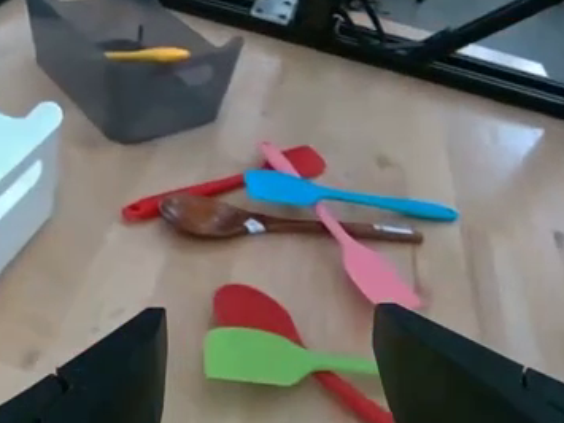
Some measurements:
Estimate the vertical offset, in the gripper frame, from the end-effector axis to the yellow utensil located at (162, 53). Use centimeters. 5.0 centimeters up.
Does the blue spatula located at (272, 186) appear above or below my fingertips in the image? Above.
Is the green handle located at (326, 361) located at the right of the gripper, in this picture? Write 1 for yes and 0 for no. 1
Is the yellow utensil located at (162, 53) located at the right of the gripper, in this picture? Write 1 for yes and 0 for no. 0
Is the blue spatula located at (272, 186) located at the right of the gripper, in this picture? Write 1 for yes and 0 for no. 1
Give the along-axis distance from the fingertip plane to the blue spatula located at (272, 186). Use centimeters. 29.9 centimeters.
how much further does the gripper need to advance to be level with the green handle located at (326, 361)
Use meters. 0.170 meters.
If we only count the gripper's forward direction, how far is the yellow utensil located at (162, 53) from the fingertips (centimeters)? 32.3 centimeters.
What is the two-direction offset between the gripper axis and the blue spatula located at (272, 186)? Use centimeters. 3.1 centimeters right; 4.9 centimeters down.
